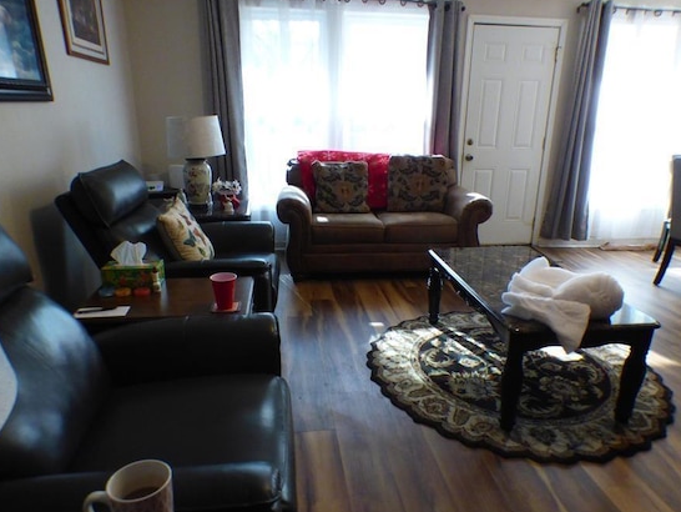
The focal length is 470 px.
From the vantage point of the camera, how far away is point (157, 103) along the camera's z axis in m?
3.99

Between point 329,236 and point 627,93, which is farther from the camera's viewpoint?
point 627,93

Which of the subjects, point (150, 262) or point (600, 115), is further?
point (600, 115)

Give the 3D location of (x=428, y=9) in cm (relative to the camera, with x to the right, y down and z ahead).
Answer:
(75, -210, 405)

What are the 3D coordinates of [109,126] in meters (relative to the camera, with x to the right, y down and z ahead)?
(-1.57, -0.88, 3.20)

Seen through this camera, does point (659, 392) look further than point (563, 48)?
No

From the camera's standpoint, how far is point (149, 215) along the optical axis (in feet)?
8.14

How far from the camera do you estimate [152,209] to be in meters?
2.60

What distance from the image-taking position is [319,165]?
3876 mm

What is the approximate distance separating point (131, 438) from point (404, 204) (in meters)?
3.14

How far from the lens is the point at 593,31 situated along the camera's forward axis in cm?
417

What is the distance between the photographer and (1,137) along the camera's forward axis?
1.82m

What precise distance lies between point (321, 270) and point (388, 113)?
1.69 m

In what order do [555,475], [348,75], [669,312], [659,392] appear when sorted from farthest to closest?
1. [348,75]
2. [669,312]
3. [659,392]
4. [555,475]

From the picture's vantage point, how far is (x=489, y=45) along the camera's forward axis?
13.9ft

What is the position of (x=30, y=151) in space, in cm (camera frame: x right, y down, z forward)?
(-135, -45, 204)

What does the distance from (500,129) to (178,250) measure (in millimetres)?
3398

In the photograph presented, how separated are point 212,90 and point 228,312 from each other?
9.41 ft

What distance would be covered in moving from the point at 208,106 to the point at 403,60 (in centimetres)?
175

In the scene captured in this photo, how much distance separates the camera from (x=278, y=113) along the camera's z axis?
13.6 ft

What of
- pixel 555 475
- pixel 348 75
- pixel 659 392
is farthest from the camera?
pixel 348 75

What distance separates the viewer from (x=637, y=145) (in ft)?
14.9

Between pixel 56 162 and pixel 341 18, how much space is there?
8.72 ft
